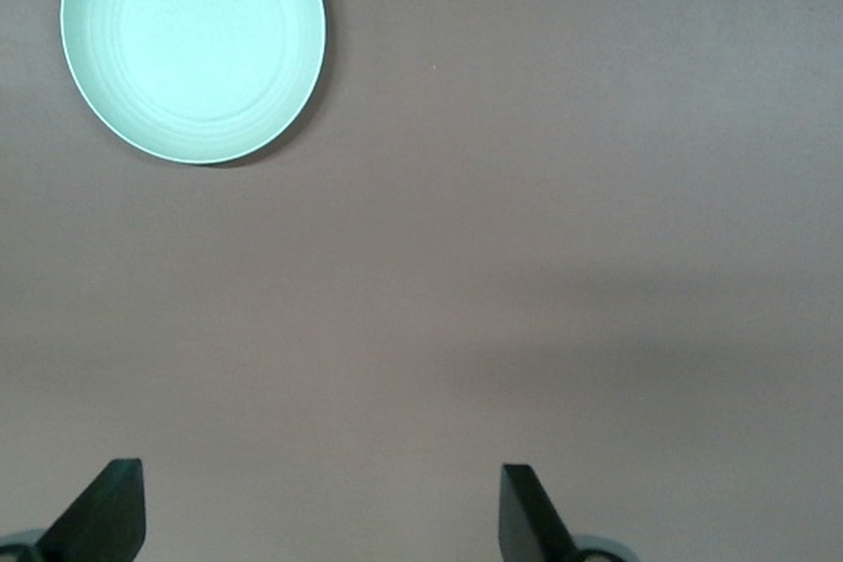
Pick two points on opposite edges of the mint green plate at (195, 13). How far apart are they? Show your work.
Physical span ~ 22.6 cm
Edges: (61, 25), (325, 25)
Span in pixels = 325 - 61 = 264 px
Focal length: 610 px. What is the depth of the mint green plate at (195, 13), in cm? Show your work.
Distance = focal length * physical span / span in pixels = 610 * 22.6 / 264 = 52.2 cm
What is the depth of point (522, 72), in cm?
53.7
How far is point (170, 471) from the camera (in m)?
0.62
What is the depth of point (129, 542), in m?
0.14
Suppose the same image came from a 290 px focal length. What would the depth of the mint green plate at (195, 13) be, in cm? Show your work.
Distance = focal length * physical span / span in pixels = 290 * 22.6 / 264 = 24.8 cm
